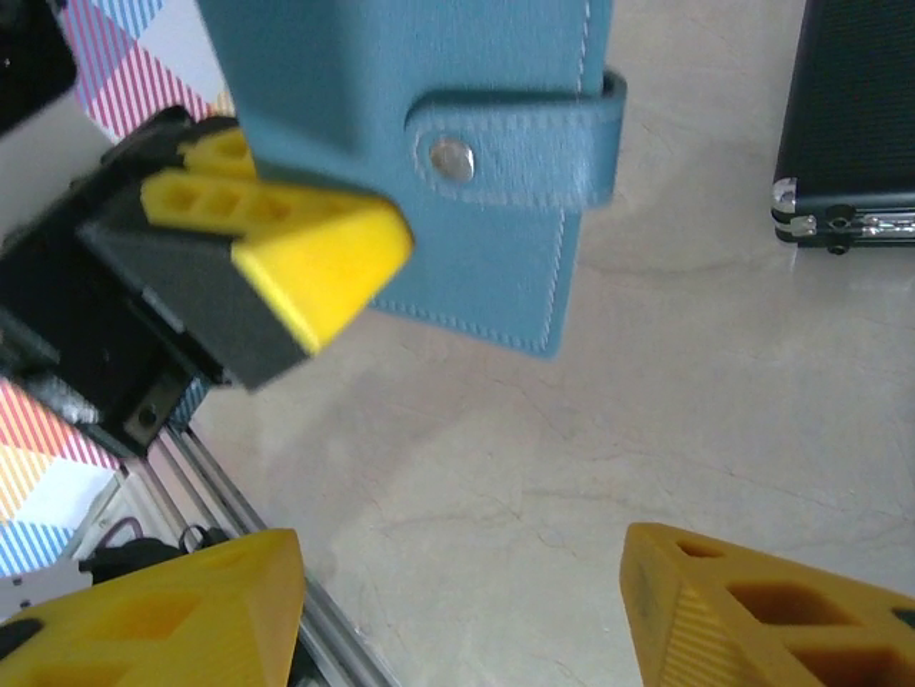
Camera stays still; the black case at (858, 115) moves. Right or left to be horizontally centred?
left
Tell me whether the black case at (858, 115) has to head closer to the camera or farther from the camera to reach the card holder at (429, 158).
closer
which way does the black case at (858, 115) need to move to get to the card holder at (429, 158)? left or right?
left
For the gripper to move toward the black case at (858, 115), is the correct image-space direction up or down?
up
